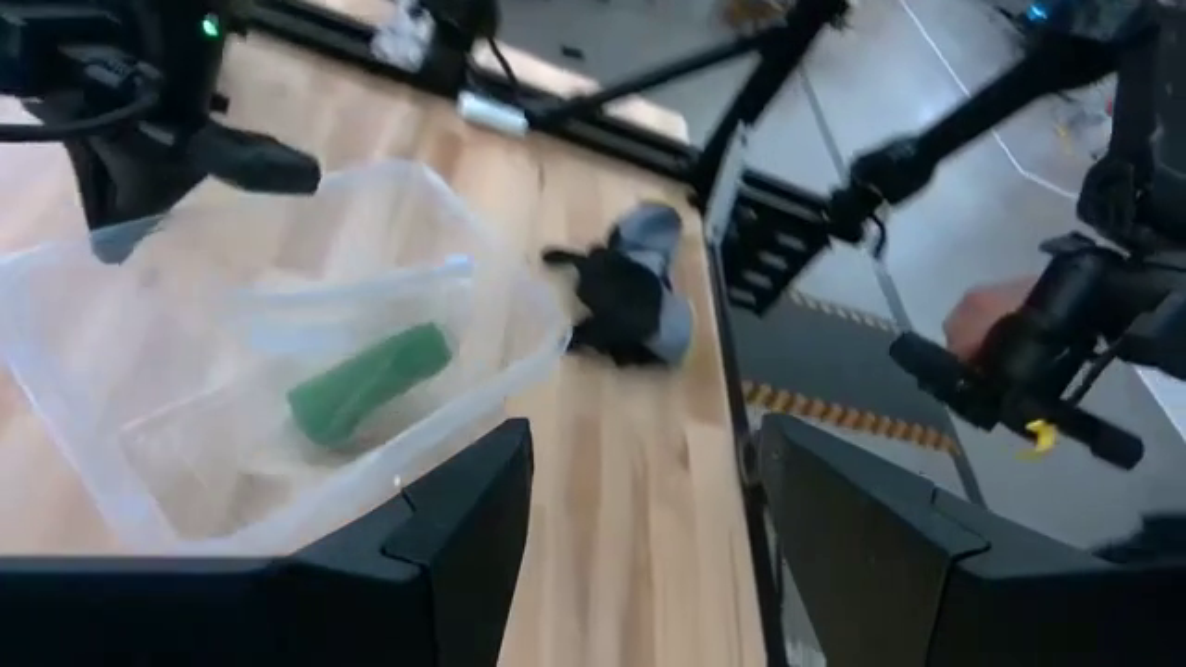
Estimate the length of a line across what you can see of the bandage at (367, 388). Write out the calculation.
Actual size ≈ 12.2 cm
Opposite edges: (297, 427), (447, 346)
Size in pixels = √((447 − 297)² + (427 − 346)²) = 170 px
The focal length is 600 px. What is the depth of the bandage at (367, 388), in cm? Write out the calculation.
Depth = focal length × actual size ÷ size in pixels = 600 × 12.2 ÷ 170 = 43.1 cm
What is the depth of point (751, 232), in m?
0.922
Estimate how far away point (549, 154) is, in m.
0.768
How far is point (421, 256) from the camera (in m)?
0.585
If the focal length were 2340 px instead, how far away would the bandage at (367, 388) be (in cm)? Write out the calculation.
Depth = focal length × actual size ÷ size in pixels = 2340 × 12.2 ÷ 170 = 167.9 cm
